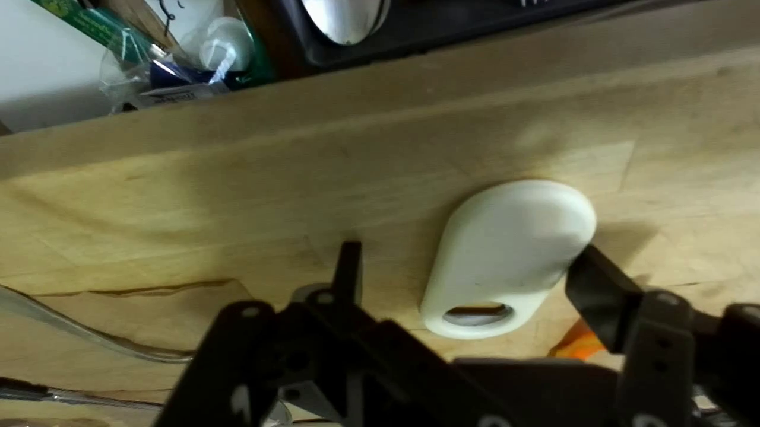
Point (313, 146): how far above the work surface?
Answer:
Approx. 0.0 centimetres
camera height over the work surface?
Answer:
Approx. 9.2 centimetres
